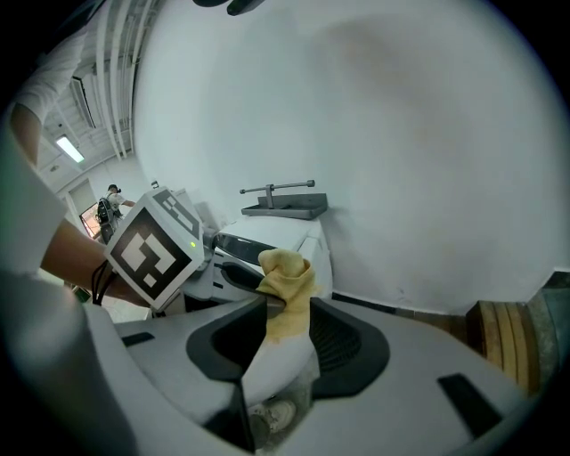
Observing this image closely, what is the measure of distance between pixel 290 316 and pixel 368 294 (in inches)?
18.97

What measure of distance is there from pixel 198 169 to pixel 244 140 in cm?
46.4

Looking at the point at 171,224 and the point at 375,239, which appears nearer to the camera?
the point at 171,224

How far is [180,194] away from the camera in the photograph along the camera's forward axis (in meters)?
0.70

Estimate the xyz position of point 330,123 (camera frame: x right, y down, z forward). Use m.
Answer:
(0.110, -0.267, 0.274)

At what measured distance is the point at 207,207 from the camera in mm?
857

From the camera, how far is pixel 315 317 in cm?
9.4

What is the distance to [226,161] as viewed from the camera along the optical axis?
1.774 feet

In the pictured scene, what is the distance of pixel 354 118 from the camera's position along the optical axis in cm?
24.1

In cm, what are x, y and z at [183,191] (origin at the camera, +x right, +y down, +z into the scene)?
(-65.7, -24.6, 71.3)

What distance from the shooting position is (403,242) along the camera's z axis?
32.1 cm

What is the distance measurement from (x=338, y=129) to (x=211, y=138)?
567 mm

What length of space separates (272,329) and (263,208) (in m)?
0.34

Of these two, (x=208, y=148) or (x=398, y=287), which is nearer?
(x=398, y=287)

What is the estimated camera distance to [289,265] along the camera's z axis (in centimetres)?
16.5

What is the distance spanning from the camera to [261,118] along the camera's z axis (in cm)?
35.4

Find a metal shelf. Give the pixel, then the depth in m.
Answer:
[286, 204], 0.472 m

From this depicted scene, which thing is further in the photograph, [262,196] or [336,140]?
[262,196]
